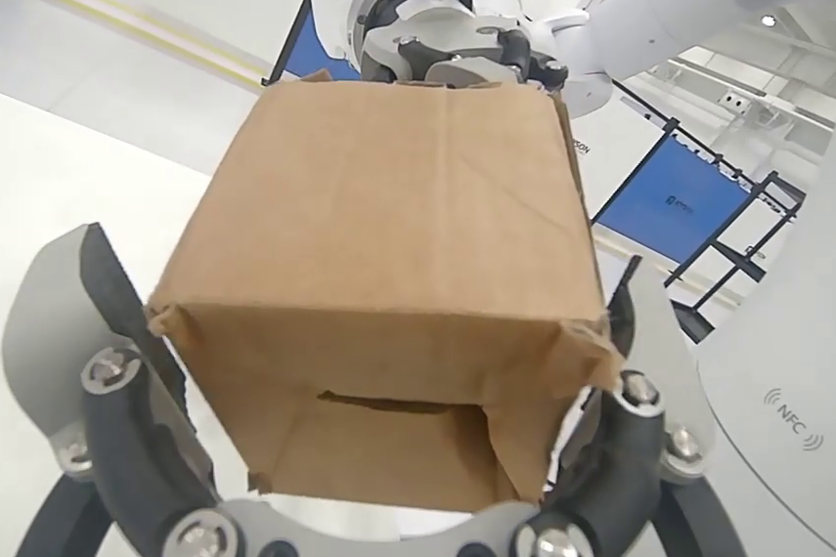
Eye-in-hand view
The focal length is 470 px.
Planning a pinch grasp on the carton: how wide is it? No need to be exact.
7 centimeters

Determine the length of the carton. No need to be exact.
10 centimeters

